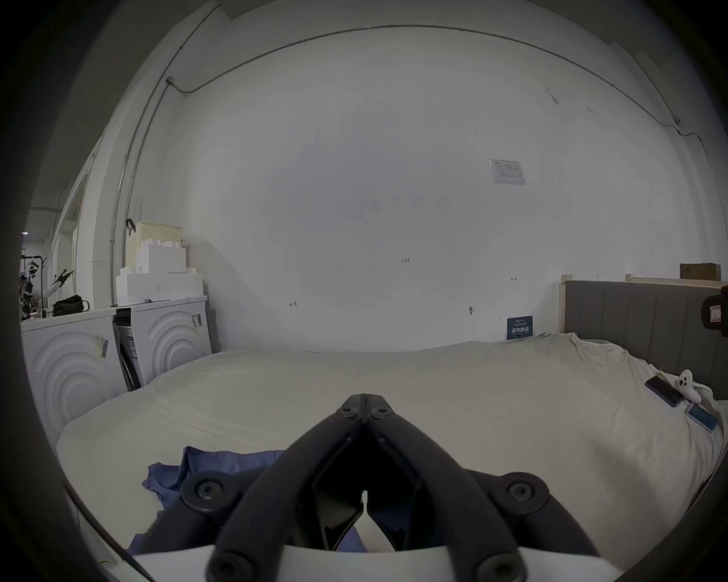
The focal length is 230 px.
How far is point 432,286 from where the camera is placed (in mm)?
1150

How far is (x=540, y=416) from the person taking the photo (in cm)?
39.3

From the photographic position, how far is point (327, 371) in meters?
0.88

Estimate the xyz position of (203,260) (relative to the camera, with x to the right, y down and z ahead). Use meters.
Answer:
(-1.154, -0.226, 1.364)

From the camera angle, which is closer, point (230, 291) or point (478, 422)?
point (478, 422)

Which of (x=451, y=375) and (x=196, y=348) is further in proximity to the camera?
(x=196, y=348)

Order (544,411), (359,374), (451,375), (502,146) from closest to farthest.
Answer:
1. (544,411)
2. (451,375)
3. (359,374)
4. (502,146)

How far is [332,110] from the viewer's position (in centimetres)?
117.0

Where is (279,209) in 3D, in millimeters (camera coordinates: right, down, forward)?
(-507, -491, 1253)

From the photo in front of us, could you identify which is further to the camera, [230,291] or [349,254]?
[230,291]

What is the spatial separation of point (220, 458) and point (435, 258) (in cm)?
117.9

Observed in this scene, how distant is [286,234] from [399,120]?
3.198ft

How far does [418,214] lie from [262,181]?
990 millimetres

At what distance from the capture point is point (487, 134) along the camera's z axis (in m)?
1.05

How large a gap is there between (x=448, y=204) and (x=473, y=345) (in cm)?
75.3

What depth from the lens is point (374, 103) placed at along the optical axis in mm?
1130

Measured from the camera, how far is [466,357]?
897 mm

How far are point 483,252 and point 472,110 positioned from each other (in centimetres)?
96.1

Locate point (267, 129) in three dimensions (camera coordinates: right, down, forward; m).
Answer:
(-0.674, -1.141, 1.241)

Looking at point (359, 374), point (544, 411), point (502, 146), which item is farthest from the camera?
point (502, 146)

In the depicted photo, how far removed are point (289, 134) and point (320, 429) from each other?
1.65m

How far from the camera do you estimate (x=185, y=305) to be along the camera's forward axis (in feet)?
3.43

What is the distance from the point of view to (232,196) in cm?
130.2
